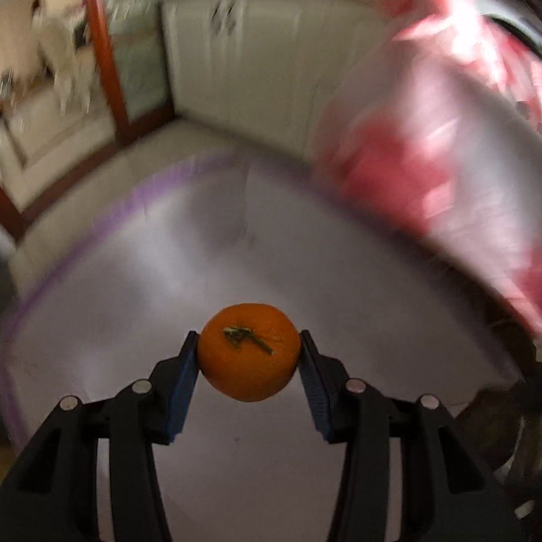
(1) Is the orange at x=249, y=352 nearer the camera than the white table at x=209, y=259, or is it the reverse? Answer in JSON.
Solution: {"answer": "orange"}
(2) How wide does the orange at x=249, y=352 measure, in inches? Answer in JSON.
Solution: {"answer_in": 1.6}
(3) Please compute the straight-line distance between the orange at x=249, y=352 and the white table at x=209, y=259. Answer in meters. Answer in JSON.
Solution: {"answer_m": 0.170}
